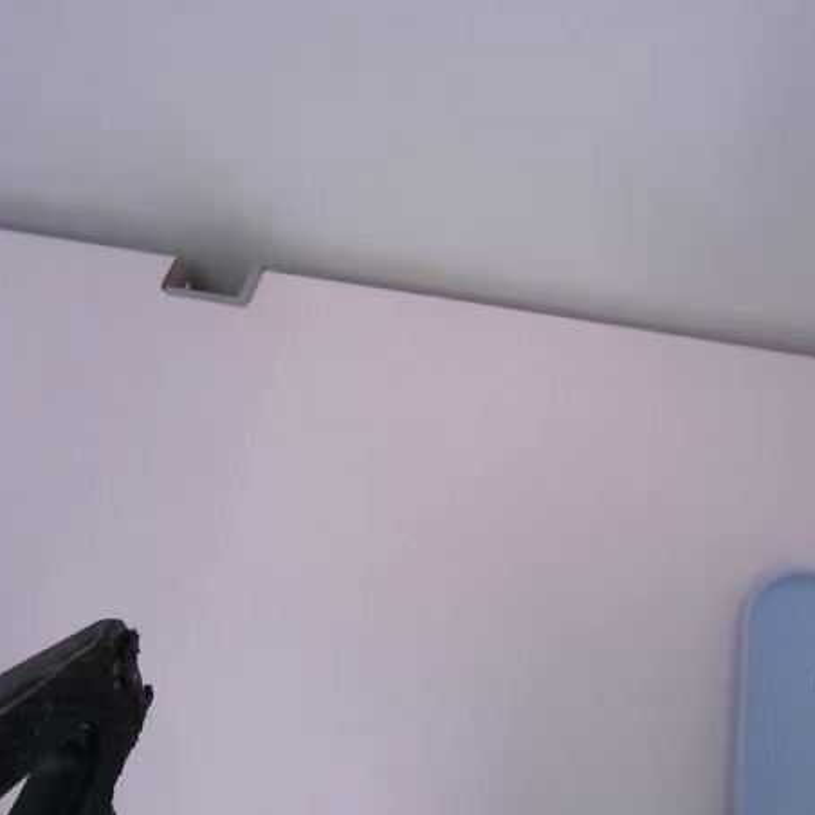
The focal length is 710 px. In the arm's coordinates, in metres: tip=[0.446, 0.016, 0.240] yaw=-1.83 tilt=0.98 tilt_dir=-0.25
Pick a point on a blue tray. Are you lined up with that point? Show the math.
Blue tray: at (801, 677)
Where the gripper would land, going straight down: (496, 765)
Gap right in the image ≈ 0.152 m
Gap up in the image ≈ 0.037 m
Image right, in the arm's axes = (cos(yaw), sin(yaw)) = (cos(-1.83), sin(-1.83)) = (-0.256, -0.967)
Image up, in the arm's axes = (-sin(yaw), cos(yaw)) = (0.967, -0.256)
Move = gap right × image right + gap up × image up = 0.152 × (-0.256, -0.967) + 0.037 × (0.967, -0.256) = (-0.003, -0.156) m
New position = tip + move = (0.446, 0.016) + (-0.003, -0.156) = (0.443, -0.140) m
Distance to move = √((-0.003)² + (-0.156)²) = 0.156 m
Lined up (within 0.02 m)? 0.156 ≥ 0.02, so no
